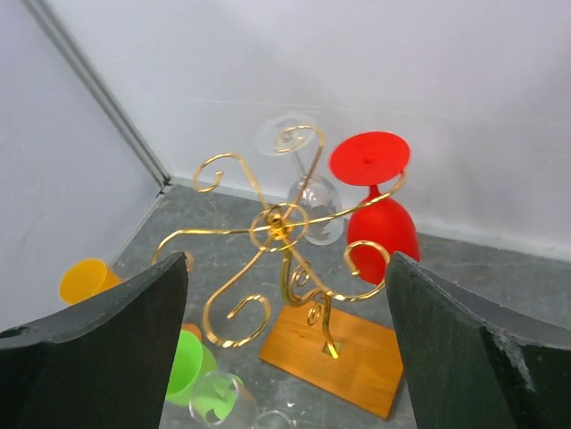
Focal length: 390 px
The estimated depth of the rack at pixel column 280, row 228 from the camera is 14.4 inches.
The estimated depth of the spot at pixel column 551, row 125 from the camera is 18.6 inches.
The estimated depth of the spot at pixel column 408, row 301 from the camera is 4.7 inches.
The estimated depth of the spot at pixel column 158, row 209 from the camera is 36.7 inches.
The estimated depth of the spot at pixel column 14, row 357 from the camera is 2.2 inches.
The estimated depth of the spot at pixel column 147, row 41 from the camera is 26.1 inches.
